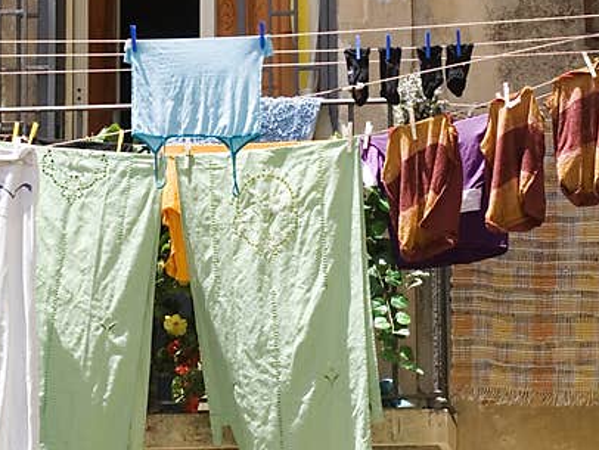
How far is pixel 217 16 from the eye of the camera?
10.7 m

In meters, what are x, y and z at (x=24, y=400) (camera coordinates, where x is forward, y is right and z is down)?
(9.43, -0.99, 0.63)

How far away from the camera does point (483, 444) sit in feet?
33.4

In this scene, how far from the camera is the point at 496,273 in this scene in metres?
10.1

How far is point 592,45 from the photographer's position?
10.4m

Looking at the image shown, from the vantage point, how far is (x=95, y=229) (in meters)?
9.65

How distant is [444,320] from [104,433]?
1.38 metres

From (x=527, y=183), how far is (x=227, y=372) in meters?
1.29

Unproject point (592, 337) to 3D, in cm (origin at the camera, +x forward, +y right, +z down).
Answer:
(1006, 112, 43)

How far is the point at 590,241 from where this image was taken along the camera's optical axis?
10078mm

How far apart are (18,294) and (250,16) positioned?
5.75 feet

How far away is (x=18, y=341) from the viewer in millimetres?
9488

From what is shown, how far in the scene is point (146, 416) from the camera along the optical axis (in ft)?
32.0

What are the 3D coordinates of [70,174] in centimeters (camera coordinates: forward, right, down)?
(972, -85, -19)

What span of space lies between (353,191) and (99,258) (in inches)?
38.0

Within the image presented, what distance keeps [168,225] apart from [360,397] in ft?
3.29

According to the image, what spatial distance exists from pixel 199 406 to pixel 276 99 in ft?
4.04

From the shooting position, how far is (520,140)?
9.46 meters
